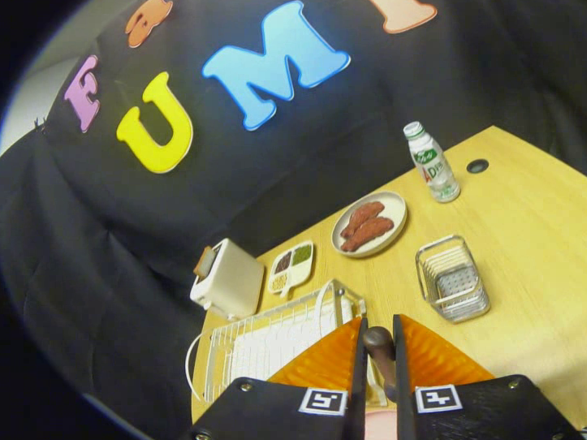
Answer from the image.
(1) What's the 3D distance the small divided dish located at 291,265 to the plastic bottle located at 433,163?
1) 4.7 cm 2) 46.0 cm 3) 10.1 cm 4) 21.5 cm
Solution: 2) 46.0 cm
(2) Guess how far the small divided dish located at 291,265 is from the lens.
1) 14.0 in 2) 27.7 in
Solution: 2) 27.7 in
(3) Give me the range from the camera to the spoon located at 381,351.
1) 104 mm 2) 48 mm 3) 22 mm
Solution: 1) 104 mm
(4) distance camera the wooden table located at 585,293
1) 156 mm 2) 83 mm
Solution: 1) 156 mm
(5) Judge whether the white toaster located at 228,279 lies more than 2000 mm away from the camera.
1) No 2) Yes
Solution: 1) No
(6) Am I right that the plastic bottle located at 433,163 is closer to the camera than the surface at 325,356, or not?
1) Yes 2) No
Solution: 2) No
